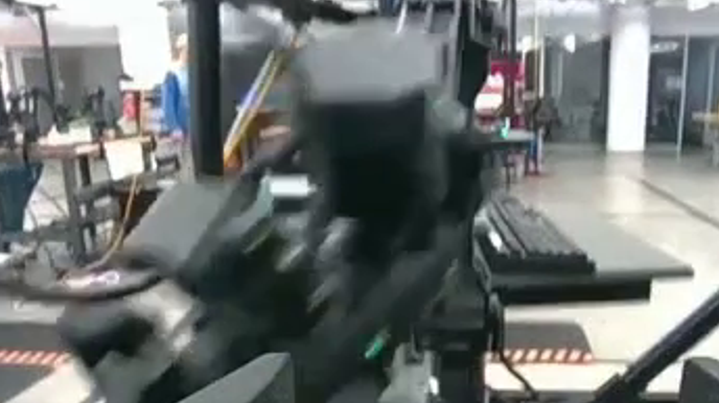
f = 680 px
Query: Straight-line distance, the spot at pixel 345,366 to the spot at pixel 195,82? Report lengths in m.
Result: I'd say 0.830 m.
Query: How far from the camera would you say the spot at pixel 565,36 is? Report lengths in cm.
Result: Its depth is about 525.3 cm.
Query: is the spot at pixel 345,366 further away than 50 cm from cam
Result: no
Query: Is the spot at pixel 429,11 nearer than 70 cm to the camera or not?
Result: yes
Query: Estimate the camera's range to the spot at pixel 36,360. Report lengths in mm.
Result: Somewhere near 3010 mm.
